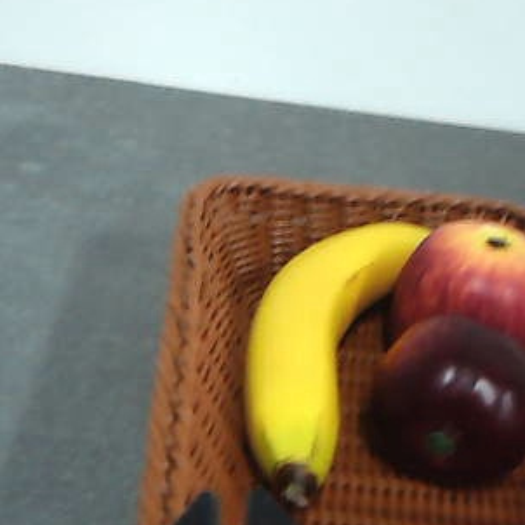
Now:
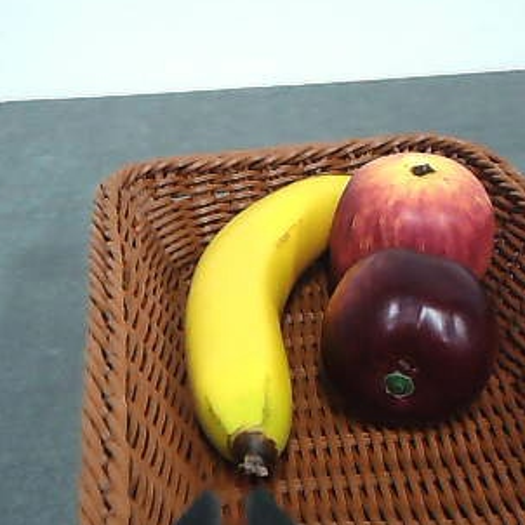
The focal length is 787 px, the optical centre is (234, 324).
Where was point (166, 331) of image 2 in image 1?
[228, 345]
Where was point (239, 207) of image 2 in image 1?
[312, 237]
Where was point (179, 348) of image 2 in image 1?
[236, 363]
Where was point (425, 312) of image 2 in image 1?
[479, 384]
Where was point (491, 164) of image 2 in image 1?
out of view
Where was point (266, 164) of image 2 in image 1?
[347, 201]
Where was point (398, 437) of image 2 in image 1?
[429, 490]
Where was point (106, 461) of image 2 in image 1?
[169, 468]
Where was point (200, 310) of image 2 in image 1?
[265, 336]
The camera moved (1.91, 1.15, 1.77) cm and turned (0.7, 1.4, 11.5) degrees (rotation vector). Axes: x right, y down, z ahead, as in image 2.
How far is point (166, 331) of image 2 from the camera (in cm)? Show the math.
In image 1: (228, 345)
Lens distortion: small
Without the rotation = (228, 345) rotated by (-0.7, -1.4, -11.5) degrees = (214, 357)
Shift in x = 214 - 166 = 48 px
Pixels from centre = 214 - 234 = -20 px
Depth = (focal length × move right - pixels from centre × move ahead) / shift = (787 × 1.91 - (-20) × 1.77) / 48 = (1503.17 - (-35.4)) / 48 = 1538.57 / 48 = 32.1 cm
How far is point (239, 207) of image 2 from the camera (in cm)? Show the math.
In image 1: (312, 237)
Lens distortion: small
Without the rotation = (312, 237) rotated by (-0.7, -1.4, -11.5) degrees = (275, 235)
Shift in x = 275 - 239 = 36 px
Pixels from centre = 275 - 234 = 41 px
Depth = (focal length × move right - pixels from centre × move ahead) / shift = (787 × 1.91 - 41 × 1.77) / 36 = (1503.17 - 72.57) / 36 = 1430.6 / 36 = 39.7 cm
